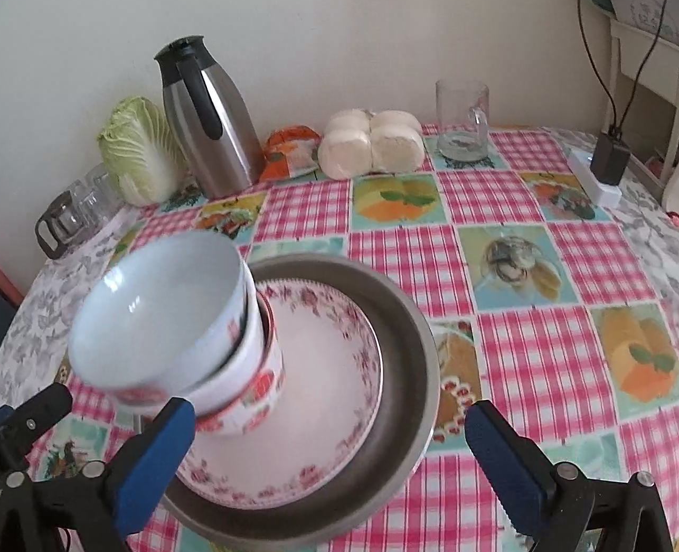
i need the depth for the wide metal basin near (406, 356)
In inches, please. I'd estimate 7.9 inches.
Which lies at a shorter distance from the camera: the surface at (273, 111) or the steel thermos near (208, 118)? It looks like the steel thermos near (208, 118) is nearer.
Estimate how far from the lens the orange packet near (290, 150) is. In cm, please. Somewhere near 47.5 centimetres.
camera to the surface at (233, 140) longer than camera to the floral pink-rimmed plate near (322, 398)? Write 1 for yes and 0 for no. 1
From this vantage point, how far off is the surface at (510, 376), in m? Depth: 0.233 metres.
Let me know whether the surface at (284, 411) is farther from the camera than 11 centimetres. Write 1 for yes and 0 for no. 1
